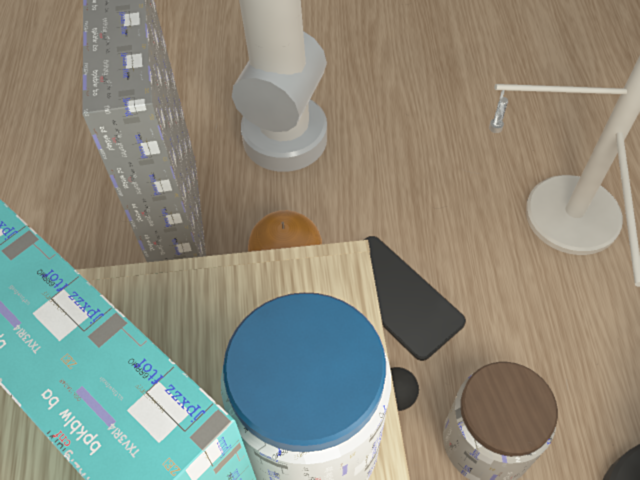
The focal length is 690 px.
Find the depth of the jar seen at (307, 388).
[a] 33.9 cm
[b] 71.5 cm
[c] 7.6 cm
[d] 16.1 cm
[a]

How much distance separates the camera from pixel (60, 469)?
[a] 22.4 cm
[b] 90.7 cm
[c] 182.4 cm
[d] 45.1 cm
[d]

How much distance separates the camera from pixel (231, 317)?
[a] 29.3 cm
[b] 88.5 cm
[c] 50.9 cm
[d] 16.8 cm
[c]

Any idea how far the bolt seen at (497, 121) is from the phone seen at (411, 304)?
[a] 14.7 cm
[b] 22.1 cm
[b]

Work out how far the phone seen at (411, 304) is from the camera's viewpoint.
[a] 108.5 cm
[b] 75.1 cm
[b]

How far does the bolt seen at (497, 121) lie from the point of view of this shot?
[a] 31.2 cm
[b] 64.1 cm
[b]

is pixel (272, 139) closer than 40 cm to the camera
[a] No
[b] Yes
[a]

